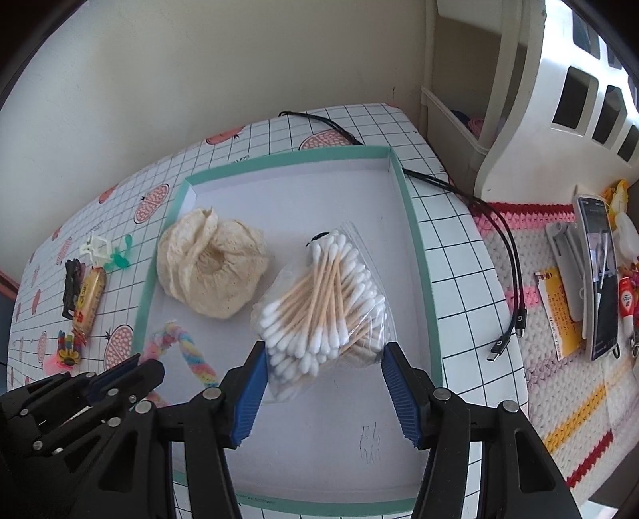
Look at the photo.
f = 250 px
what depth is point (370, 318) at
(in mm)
113
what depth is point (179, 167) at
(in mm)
298
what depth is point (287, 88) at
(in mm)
338
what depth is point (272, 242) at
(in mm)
210
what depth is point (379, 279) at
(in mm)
180
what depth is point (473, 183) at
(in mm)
267
